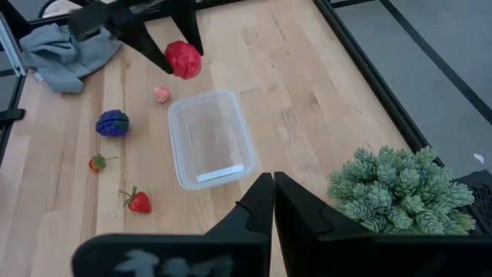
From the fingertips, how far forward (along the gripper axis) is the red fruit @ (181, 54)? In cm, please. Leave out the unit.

22.7

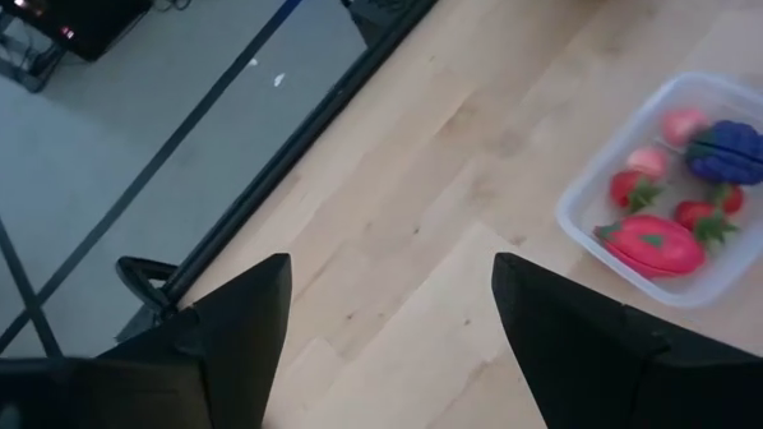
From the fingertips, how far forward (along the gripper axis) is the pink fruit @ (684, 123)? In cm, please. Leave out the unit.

25.0

